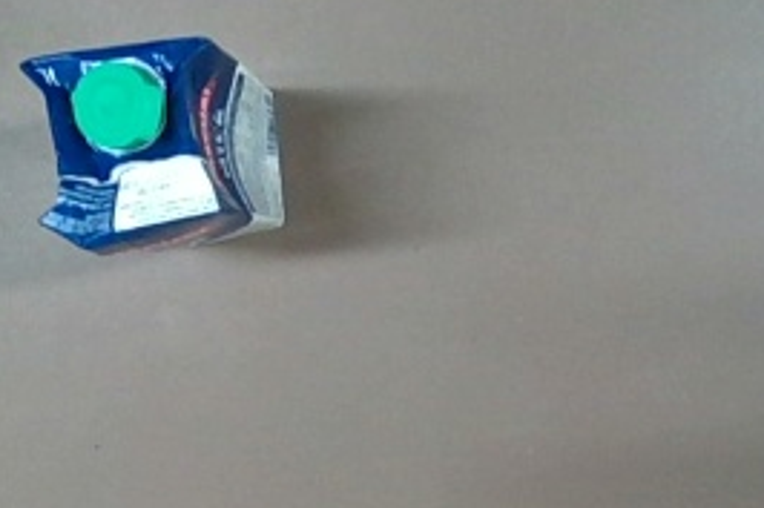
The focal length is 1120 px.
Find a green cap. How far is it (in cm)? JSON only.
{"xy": [122, 90], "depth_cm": 39.4}
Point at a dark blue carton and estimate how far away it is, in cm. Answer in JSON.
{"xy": [168, 133], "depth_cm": 39.9}
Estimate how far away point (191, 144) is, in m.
0.40
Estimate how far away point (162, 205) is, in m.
0.40
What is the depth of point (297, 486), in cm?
62.2
